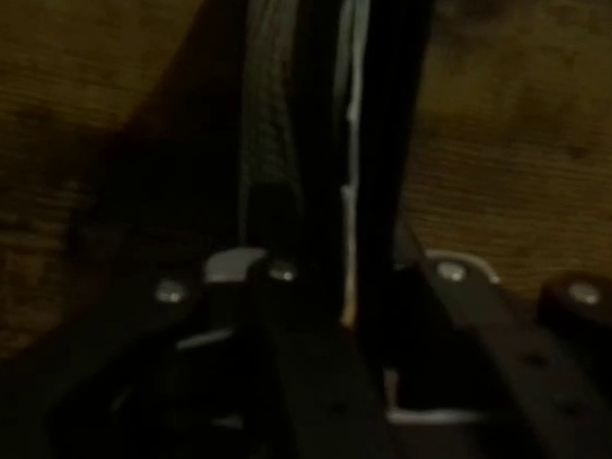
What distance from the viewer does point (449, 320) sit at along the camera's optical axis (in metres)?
0.12

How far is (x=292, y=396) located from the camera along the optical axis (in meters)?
0.09

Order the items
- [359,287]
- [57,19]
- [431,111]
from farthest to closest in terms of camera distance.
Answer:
1. [431,111]
2. [57,19]
3. [359,287]

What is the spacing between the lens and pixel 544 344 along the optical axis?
4.28 inches

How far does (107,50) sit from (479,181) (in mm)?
111

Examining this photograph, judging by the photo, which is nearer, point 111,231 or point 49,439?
point 49,439

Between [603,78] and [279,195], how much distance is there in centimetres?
12.3

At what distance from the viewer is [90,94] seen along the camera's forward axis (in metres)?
0.21

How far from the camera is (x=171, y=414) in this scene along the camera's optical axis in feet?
0.41

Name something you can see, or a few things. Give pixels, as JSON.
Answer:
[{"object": "wallet", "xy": [402, 66]}]

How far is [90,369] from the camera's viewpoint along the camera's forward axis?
0.10 metres

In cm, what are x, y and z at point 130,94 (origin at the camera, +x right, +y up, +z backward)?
(-4.7, 3.6, -20.9)

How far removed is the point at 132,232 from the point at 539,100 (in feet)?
0.39

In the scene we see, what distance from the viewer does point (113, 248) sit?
22.0cm

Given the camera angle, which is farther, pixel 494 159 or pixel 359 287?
pixel 494 159

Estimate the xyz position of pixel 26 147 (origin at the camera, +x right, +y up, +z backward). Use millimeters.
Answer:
(-75, 22, -207)

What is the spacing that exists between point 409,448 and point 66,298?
150mm

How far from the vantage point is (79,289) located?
0.727 ft
